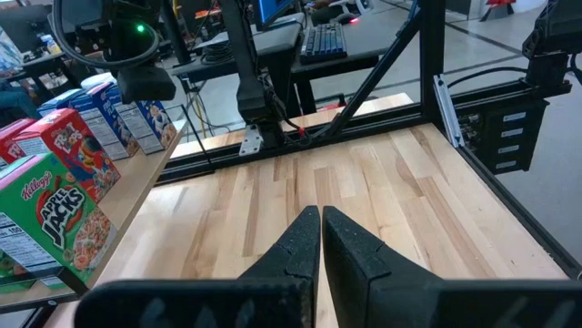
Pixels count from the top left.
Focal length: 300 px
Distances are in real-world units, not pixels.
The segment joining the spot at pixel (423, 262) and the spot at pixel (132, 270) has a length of 0.471 m.
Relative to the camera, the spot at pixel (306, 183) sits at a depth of 0.587 m.
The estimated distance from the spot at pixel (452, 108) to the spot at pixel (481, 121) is 0.126 m.
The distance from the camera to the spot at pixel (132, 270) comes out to 0.507 m.
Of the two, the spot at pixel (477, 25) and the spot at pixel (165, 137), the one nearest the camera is the spot at pixel (165, 137).
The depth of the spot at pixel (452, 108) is 0.578 m.
